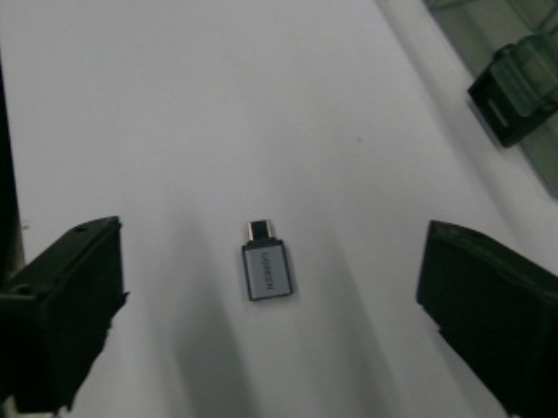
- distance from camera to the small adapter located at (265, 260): 12 cm
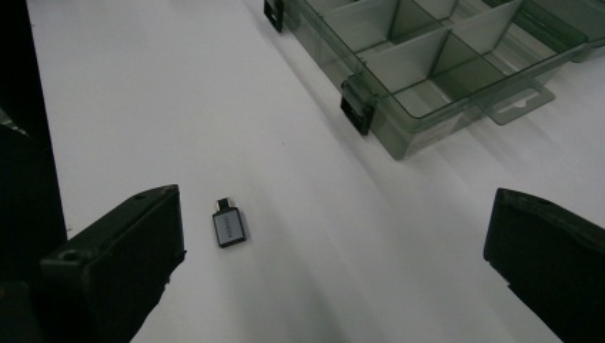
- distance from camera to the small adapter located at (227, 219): 17 cm
